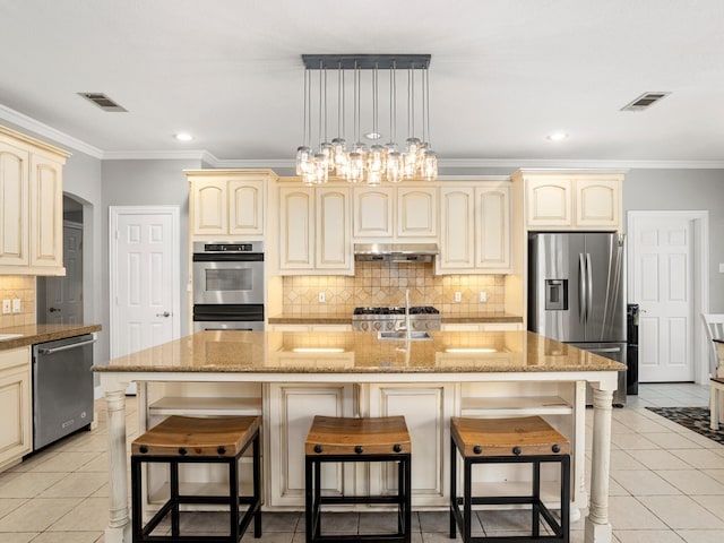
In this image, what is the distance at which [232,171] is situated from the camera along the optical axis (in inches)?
188

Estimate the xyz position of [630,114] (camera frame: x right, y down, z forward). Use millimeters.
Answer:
(2207, -1287, 4008)

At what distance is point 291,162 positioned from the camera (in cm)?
555

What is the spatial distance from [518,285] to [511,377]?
9.94 feet

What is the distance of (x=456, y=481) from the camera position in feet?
8.00

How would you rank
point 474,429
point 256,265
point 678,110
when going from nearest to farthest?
point 474,429, point 678,110, point 256,265

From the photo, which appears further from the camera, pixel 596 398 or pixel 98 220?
pixel 98 220

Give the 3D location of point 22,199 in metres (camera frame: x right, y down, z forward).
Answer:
(-2.47, -0.52, 3.55)

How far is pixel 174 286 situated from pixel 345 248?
1.85 meters

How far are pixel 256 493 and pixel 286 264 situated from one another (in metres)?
3.02

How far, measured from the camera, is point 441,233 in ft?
16.8

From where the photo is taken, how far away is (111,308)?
520 centimetres

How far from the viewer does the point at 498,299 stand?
5.48 m

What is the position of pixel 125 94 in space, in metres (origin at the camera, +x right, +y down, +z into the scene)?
(-1.73, -1.29, 3.56)

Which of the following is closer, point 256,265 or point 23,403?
point 23,403

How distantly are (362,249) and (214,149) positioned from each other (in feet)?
6.14

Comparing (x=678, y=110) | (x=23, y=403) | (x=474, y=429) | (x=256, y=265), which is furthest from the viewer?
(x=256, y=265)

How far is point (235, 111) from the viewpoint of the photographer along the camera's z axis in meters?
3.94

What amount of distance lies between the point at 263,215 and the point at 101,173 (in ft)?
6.31

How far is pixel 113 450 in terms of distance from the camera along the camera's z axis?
2.23 m

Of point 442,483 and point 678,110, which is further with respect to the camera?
point 678,110

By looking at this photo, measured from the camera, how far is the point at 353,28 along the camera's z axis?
262 centimetres

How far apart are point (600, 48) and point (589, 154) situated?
2.69 metres
